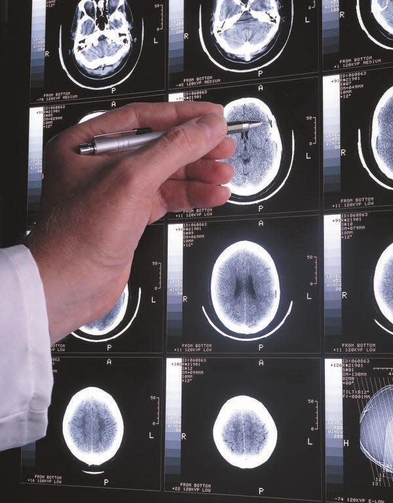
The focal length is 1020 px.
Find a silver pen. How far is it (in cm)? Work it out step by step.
Position in the image: (143, 139)
Edge pixels: (79, 147), (261, 123)
Span in the image = √((261 − 79)² + (147 − 123)²) = 184 px
Real span ≈ 13.2 cm
Distance = focal length × real span ÷ span in the image = 1020 × 13.2 ÷ 184 = 73.2 cm
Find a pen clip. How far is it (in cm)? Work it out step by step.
Position in the image: (124, 133)
Edge pixels: (93, 137), (152, 129)
Span in the image = √((152 − 93)² + (137 − 129)²) = 60 px
Real span ≈ 4.4 cm
Distance = focal length × real span ÷ span in the image = 1020 × 4.4 ÷ 60 = 74.8 cm
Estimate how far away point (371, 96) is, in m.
0.972
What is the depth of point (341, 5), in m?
0.995
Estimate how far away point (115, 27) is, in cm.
110.2
